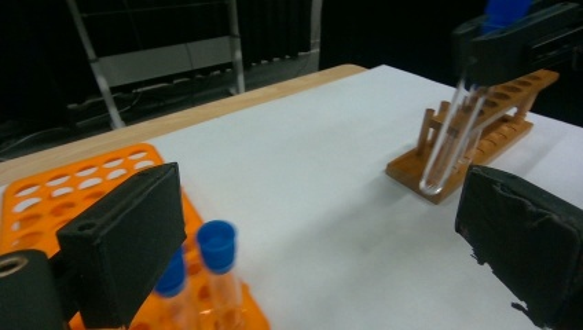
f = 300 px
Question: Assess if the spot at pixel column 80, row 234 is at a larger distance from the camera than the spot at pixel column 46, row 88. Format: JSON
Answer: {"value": false}

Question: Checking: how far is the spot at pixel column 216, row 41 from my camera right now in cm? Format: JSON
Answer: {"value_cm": 174.6}

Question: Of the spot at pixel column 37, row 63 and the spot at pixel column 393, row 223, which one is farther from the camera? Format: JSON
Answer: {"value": "spot at pixel column 37, row 63"}

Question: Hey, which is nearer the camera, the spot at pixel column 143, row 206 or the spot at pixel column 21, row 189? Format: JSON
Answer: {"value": "spot at pixel column 143, row 206"}

